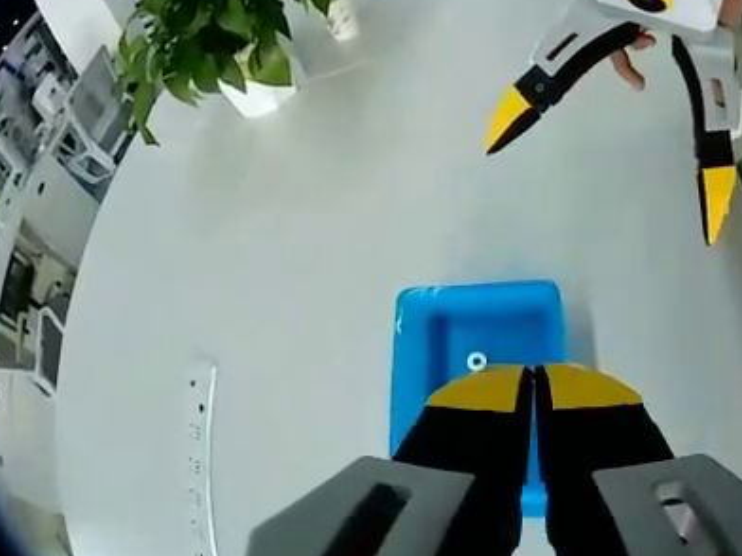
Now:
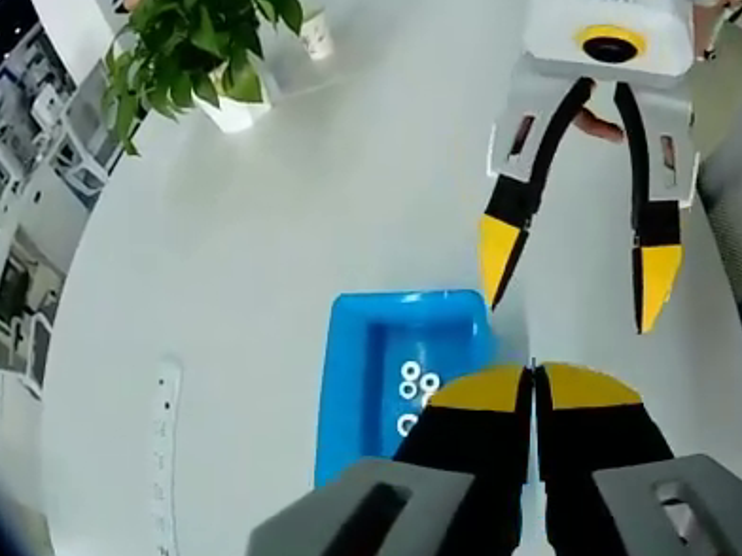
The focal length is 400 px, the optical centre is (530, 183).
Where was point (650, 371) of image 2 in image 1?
[703, 349]
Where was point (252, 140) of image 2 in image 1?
[278, 125]
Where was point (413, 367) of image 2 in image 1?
[479, 358]
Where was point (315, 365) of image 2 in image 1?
[369, 357]
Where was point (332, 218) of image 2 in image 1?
[376, 204]
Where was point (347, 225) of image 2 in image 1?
[393, 212]
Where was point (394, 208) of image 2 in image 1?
[443, 194]
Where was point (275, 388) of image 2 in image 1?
[325, 382]
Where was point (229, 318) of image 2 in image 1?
[268, 311]
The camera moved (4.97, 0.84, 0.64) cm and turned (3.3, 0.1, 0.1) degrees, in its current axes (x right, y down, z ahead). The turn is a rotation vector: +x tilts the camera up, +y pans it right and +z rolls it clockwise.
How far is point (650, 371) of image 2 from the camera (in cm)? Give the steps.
Same point in image 1: (703, 349)
Lens distortion: too large to triangulate
Estimated depth ≈ 26.5 cm
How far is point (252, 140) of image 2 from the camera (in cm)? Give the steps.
Same point in image 1: (278, 125)
Lens distortion: too large to triangulate
Estimated depth ≈ 50.5 cm
